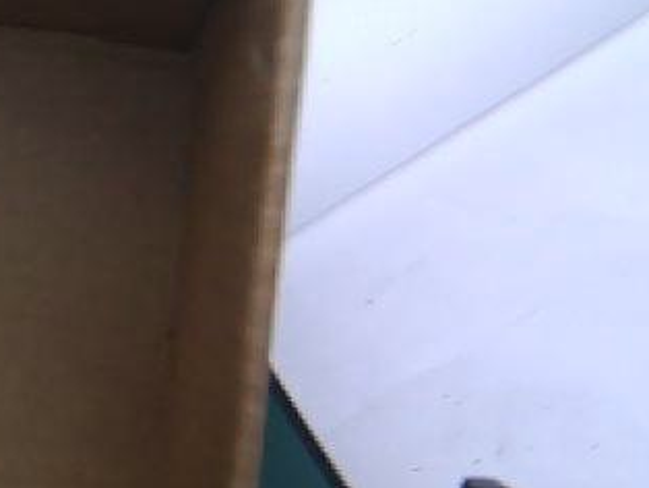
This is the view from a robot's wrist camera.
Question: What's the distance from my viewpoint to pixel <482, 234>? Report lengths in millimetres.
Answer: Depth: 231 millimetres.

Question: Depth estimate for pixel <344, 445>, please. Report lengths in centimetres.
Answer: 22.6 centimetres from the camera.

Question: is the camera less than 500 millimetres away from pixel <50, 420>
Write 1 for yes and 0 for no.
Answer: 1

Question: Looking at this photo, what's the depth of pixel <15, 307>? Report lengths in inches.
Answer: 8.1 inches.

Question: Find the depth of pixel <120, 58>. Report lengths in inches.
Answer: 8.3 inches from the camera.

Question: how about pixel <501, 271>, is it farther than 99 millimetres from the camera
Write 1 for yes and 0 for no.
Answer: 1

